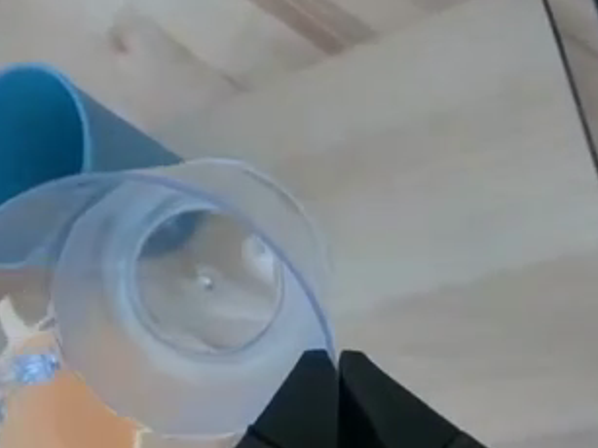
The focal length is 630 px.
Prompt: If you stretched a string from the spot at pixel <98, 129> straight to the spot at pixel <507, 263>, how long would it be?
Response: 0.175 m

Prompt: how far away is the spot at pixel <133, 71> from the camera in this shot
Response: 0.423 m

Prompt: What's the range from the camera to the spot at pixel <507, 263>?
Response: 0.268 m

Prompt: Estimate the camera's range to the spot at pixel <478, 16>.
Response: 0.291 m

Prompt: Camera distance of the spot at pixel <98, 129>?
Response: 0.244 m

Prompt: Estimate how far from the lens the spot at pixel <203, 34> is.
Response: 0.404 m

